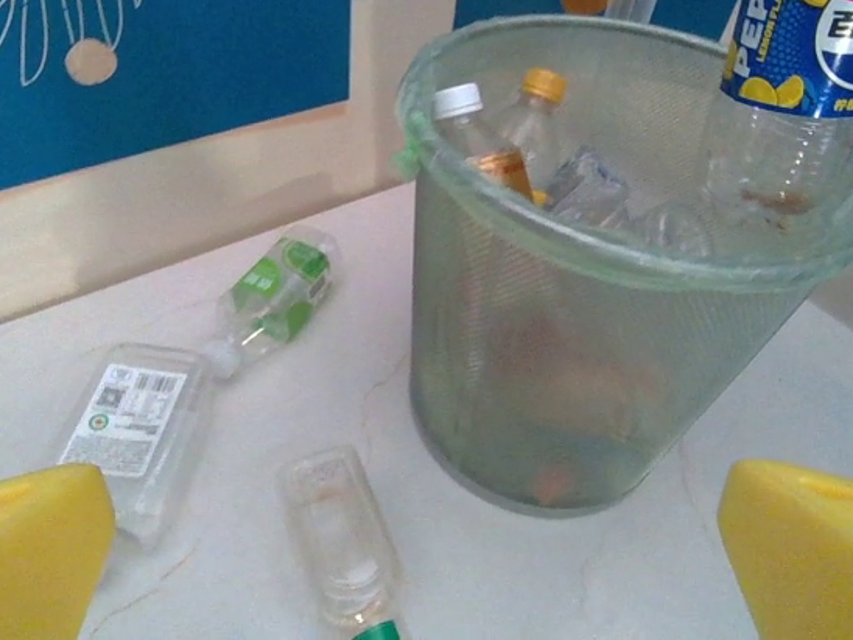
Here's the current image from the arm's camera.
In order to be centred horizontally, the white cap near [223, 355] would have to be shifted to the right.
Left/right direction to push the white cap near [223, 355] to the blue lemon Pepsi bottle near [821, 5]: right.
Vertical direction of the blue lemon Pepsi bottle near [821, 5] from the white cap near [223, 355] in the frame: up
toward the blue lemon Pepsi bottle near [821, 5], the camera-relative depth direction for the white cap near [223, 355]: closer
